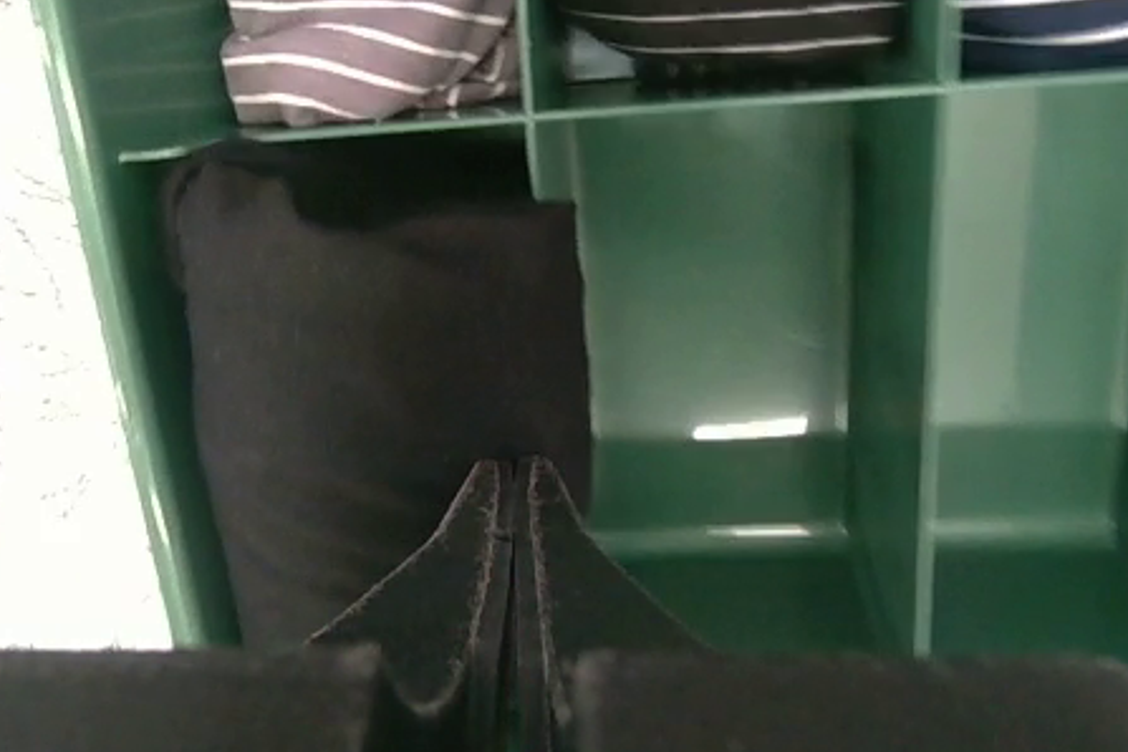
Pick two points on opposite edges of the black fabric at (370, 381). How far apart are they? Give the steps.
Real size: about 5.7 cm
Edge pixels: (195, 405), (583, 354)
Size in pixels = sqrt((583 - 195)^2 + (405 - 354)^2) = 391 px
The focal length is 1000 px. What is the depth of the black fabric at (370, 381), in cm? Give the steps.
Depth = focal length * real size / size in pixels = 1000 * 5.7 / 391 = 14.6 cm
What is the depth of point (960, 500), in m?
0.229
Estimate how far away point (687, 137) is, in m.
0.208
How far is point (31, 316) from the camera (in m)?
0.241
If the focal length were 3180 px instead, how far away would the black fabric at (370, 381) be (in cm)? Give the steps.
Depth = focal length * real size / size in pixels = 3180 * 5.7 / 391 = 46.4 cm
